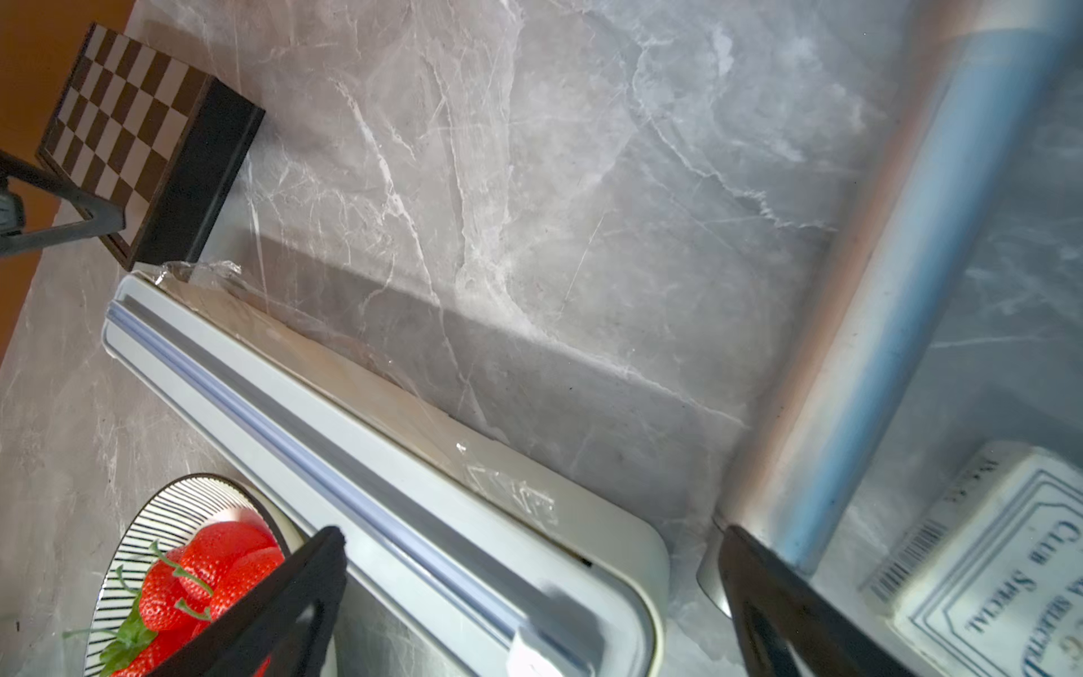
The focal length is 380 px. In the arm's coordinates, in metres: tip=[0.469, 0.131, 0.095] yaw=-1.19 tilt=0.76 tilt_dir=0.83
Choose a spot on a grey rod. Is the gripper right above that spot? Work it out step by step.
Grey rod: at (968, 64)
Where the gripper would land: (599, 493)
Error right in the image ≈ 0.122 m
Error up in the image ≈ 0.125 m
Image right, in the arm's axes = (cos(yaw), sin(yaw)) = (cos(-1.19), sin(-1.19)) = (0.372, -0.928)
Image up, in the arm's axes = (-sin(yaw), cos(yaw)) = (0.928, 0.372)
Move = error right × image right + error up × image up = 0.122 × (0.372, -0.928) + 0.125 × (0.928, 0.372) = (0.161, -0.067) m
New position = tip + move = (0.469, 0.131) + (0.161, -0.067) = (0.630, 0.064) m
Distance to move = √(0.161² + (-0.067)²) = 0.174 m
Lined up (within 0.02 m)? 0.174 ≥ 0.02, so no
